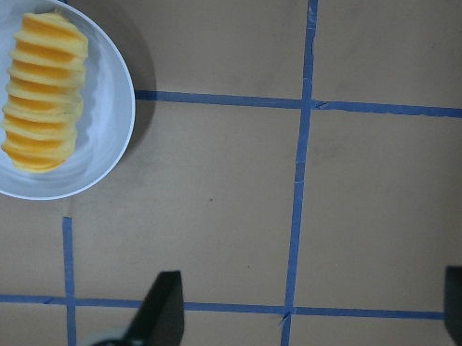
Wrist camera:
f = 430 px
Question: Would the test x > width / 2 evaluate to true for the plate near <106, 122>?
Answer: No.

Question: Would shoving the plate near <106, 122> leftward bring it closer to the middle of the picture?
Answer: No.

